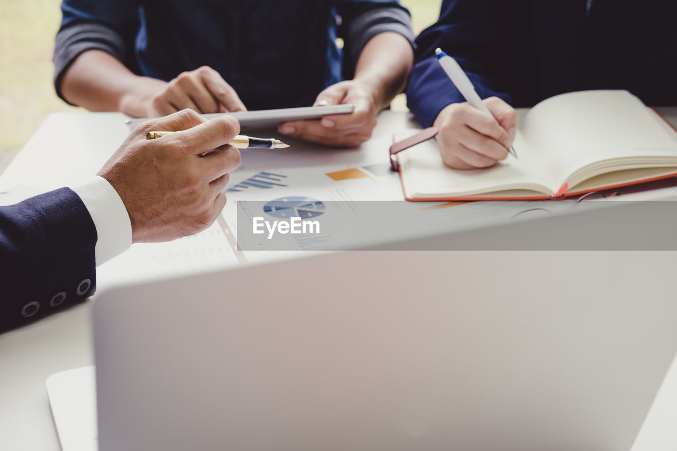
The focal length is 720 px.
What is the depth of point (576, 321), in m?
0.435
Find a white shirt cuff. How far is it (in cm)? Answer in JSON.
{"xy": [106, 217], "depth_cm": 60.0}
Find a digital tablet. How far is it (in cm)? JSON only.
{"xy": [271, 117], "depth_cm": 79.0}
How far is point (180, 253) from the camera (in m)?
0.652
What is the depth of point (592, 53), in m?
0.969
